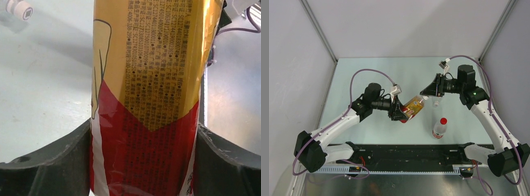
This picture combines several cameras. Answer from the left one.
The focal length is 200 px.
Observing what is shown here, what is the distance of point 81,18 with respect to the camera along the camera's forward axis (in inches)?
16.24

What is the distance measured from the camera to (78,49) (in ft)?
1.27

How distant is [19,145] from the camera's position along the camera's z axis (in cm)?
29.7

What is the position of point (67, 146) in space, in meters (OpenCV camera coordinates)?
(-0.028, 0.022, 0.093)

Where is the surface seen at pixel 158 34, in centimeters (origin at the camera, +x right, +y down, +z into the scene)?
(1.2, -2.7, 8.6)

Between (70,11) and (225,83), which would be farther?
(225,83)

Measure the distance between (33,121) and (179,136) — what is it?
278mm

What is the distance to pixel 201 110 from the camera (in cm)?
45.7

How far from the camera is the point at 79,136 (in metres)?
0.10

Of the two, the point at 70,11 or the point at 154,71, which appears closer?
the point at 154,71

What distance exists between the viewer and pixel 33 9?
0.38m

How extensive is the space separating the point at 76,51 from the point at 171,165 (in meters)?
0.33

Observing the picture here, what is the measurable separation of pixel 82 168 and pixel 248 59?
65.5 centimetres

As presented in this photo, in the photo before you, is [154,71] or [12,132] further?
[12,132]

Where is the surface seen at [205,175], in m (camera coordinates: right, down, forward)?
(0.035, 0.036, 0.091)

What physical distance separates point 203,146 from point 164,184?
0.03 metres

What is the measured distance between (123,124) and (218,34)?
58.2 centimetres

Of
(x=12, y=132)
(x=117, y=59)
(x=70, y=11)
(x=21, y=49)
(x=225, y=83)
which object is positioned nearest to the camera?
(x=117, y=59)

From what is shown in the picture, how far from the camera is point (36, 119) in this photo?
1.042 ft

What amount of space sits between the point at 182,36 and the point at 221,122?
1.441 feet

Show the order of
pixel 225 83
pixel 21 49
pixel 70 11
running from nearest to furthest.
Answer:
pixel 21 49 → pixel 70 11 → pixel 225 83

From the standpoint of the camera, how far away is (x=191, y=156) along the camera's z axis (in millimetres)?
102

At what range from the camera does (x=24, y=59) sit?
341 mm
